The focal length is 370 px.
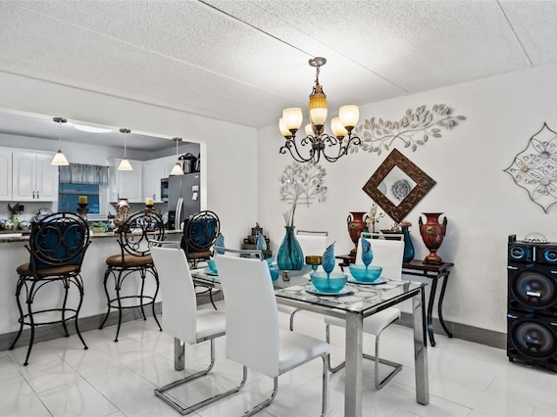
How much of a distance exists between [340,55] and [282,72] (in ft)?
1.81

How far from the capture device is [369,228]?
397cm

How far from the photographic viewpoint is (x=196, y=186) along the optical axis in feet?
16.8

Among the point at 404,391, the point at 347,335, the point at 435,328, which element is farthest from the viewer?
the point at 435,328

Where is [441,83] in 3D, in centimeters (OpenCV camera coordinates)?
(151, -116, 346)

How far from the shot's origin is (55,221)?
2.97 metres

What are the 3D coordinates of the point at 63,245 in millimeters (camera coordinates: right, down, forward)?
(-1769, 302, 2967)

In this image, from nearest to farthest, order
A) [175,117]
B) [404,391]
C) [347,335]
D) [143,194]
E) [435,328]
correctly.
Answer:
[347,335], [404,391], [435,328], [175,117], [143,194]

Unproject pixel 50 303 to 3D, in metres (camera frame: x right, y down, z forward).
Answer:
(-2.12, 0.89, 3.35)

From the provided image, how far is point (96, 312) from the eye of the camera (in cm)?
366

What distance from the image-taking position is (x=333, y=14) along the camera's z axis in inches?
86.9

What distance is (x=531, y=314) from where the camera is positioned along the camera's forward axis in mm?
2805

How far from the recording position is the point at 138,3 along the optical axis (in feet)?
6.79

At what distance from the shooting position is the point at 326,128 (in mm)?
4509

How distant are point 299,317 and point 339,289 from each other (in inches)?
84.7

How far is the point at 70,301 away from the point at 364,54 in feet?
11.3

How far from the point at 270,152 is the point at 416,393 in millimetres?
3509

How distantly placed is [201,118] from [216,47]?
2.03 m

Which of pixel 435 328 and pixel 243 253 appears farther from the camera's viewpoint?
pixel 435 328

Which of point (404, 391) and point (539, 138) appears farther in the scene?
point (539, 138)

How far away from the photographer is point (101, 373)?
8.71 ft

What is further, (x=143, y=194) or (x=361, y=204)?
(x=143, y=194)

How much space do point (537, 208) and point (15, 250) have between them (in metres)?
4.45
